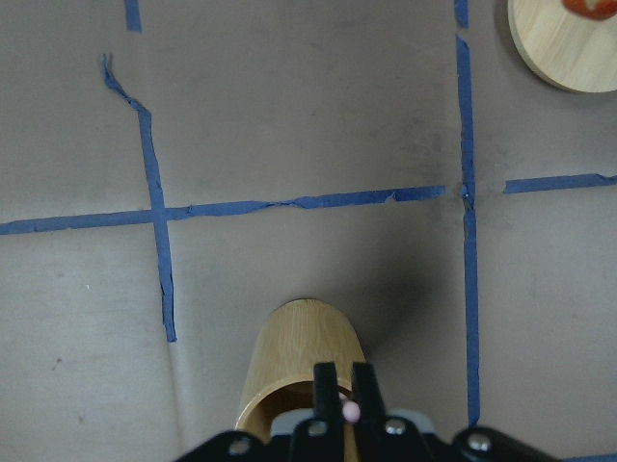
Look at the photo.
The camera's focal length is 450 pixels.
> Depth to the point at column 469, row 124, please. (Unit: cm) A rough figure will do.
33 cm or so.
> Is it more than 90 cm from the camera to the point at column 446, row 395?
no
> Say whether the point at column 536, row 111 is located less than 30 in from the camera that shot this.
yes
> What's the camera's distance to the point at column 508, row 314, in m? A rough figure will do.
Somewhere near 0.35 m.
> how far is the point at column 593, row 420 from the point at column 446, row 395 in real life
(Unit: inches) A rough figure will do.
Approximately 5 in.
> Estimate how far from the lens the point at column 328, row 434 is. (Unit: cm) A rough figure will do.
The camera is 11 cm from the point at column 328, row 434.
